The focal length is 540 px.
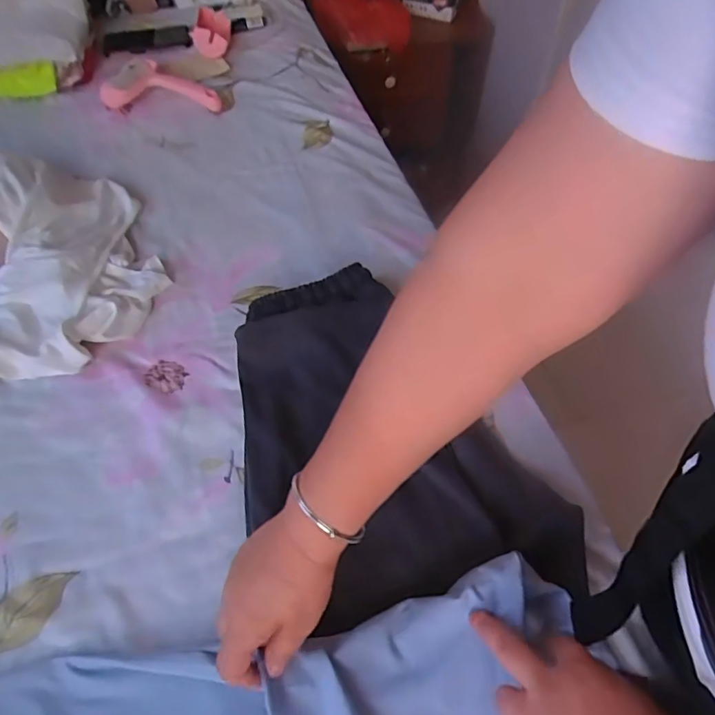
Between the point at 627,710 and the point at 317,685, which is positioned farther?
the point at 317,685

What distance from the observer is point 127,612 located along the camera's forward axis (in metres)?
0.439

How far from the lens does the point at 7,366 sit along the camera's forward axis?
55.7 cm

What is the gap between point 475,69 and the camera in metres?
1.519

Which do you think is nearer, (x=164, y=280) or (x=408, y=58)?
(x=164, y=280)

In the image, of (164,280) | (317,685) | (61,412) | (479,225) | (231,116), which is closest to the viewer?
(479,225)

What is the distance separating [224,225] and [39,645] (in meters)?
0.511

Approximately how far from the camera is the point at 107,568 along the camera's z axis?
18.12 inches

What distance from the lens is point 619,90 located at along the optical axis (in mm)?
199

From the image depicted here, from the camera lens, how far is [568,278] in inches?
10.11

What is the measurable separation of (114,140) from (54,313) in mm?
369

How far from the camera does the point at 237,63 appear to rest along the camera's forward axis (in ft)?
3.118

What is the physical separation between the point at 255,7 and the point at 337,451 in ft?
3.393

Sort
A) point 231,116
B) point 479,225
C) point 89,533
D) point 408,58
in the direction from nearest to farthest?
point 479,225 → point 89,533 → point 231,116 → point 408,58

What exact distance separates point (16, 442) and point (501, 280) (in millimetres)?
497

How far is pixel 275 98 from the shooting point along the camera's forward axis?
2.968 ft

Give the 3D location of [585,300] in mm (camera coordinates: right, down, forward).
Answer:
(113, -28, 266)

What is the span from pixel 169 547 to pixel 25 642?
0.121 metres

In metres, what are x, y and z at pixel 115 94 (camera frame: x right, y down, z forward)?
(-0.385, -0.418, 0.854)

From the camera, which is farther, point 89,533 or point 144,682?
point 89,533

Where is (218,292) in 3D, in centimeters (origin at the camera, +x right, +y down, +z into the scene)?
(-16.9, -7.9, 65.3)

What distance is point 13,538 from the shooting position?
47.3cm

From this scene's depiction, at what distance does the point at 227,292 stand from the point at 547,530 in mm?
438
